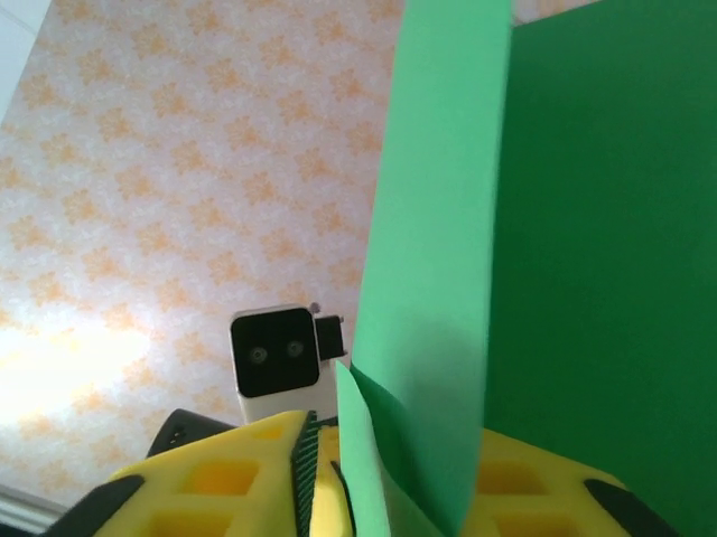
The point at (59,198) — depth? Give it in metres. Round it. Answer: 0.68m
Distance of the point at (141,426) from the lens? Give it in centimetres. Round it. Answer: 71cm
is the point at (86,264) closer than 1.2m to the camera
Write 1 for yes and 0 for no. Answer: 1
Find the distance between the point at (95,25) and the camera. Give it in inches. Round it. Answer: 27in
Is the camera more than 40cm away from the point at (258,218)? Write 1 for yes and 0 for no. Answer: 1
